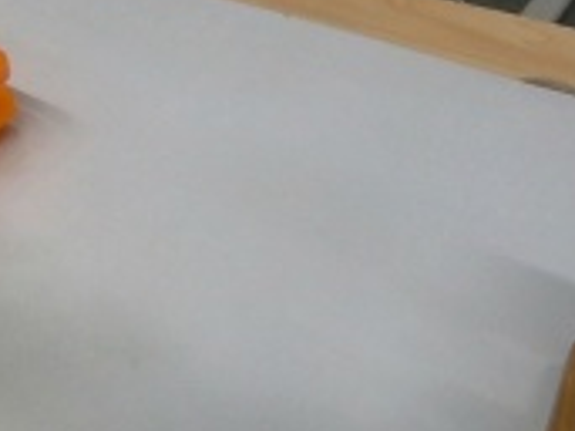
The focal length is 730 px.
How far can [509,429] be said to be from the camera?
0.866 ft

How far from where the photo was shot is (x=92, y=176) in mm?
344

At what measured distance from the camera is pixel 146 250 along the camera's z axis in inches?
12.30

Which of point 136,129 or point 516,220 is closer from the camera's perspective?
point 516,220

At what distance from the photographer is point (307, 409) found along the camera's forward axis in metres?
0.265

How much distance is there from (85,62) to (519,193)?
241 millimetres

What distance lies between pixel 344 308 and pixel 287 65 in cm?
16.6

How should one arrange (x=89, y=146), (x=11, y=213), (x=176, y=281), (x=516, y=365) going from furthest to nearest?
(x=89, y=146) > (x=11, y=213) > (x=176, y=281) > (x=516, y=365)

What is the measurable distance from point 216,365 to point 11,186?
0.141 metres

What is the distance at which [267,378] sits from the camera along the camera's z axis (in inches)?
10.72

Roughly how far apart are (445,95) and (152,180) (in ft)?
0.518

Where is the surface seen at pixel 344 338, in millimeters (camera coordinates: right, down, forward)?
(20, 46, 286)

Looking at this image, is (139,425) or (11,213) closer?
(139,425)

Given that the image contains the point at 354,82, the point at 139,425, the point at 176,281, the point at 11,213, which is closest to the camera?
the point at 139,425

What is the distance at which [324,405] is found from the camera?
26.6 cm

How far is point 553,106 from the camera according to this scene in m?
0.385

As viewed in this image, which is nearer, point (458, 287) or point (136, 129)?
point (458, 287)

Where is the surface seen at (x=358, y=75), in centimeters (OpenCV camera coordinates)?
(3.7, -7.6, 40.3)

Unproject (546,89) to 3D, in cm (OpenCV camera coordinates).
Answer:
(12.9, -6.5, 39.5)

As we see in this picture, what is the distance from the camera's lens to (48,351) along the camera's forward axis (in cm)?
27.5

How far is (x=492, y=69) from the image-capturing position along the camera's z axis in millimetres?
443

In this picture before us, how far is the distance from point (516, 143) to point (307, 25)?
0.470 feet

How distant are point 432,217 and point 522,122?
0.083 meters
